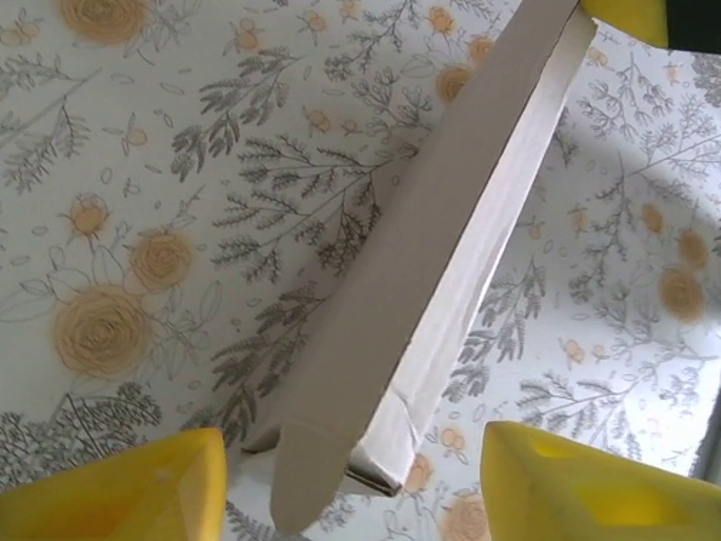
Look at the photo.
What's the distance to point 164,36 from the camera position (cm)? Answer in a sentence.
The image puts point 164,36 at a depth of 29.4 cm.
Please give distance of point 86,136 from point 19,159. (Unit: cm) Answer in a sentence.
The estimated distance from point 19,159 to point 86,136 is 3.2 cm.
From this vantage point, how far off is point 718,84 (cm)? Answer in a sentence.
Point 718,84 appears at a camera distance of 47.3 cm.
